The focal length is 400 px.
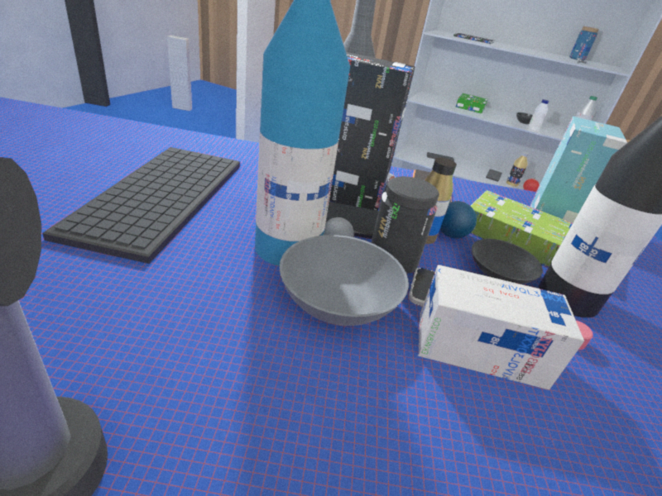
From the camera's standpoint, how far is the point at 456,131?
2255 millimetres

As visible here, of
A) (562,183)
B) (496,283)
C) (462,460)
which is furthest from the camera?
(562,183)

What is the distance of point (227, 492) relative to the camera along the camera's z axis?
0.283 metres

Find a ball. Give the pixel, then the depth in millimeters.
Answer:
[458, 220], 584 millimeters

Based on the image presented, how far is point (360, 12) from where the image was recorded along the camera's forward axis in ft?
1.953

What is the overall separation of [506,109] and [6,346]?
231.5cm

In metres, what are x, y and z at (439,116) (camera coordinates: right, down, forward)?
(0.607, -0.732, 2.256)

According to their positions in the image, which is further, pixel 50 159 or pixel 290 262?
pixel 50 159

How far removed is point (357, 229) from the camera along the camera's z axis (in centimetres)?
58.6

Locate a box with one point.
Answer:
(497, 327)

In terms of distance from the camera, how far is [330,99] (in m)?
0.397

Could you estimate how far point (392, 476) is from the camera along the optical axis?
0.309 m

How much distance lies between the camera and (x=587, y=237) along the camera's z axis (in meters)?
0.464

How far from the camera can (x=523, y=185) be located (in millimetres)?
2034

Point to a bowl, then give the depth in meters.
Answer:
[506, 261], 0.578 meters

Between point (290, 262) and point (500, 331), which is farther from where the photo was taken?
point (290, 262)

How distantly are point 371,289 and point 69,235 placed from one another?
0.358 metres

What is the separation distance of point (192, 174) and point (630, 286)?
0.672 meters

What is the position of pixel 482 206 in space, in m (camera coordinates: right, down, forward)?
(0.240, -0.066, 0.638)

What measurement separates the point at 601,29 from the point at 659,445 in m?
2.044
